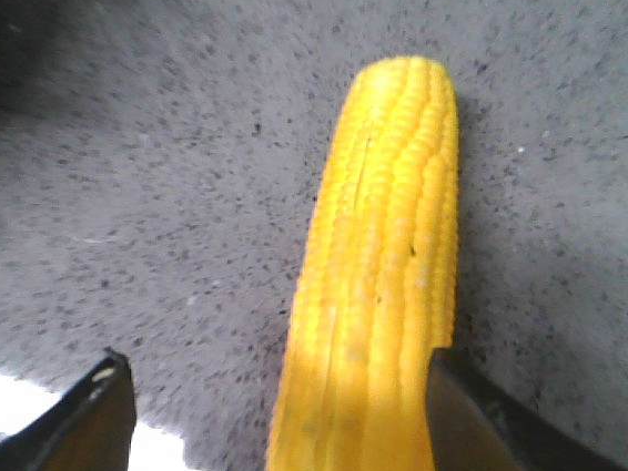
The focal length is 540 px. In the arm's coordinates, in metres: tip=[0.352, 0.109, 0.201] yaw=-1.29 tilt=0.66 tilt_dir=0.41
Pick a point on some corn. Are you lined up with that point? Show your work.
Corn: pixel (375, 295)
Spot straight below the gripper: (295, 394)
Offset right in the picture ≈ 0.025 m
Offset up in the picture ≈ 0.027 m
Picture right, in the arm's axes = (cos(yaw), sin(yaw)) = (cos(-1.29), sin(-1.29)) = (0.277, -0.961)
Picture up, in the arm's axes = (-sin(yaw), cos(yaw)) = (0.961, 0.277)
Move = offset right * picture right + offset up * picture up = 0.025 * (0.277, -0.961) + 0.027 * (0.961, 0.277) = (0.033, -0.017) m
Goal = tip + move = (0.352, 0.109) + (0.033, -0.017) = (0.385, 0.092) m
Length of the move = sqrt(0.033^2 + (-0.017)^2) = 0.037 m
Lined up (within 0.02 m)? 0.037 >= 0.02, so no
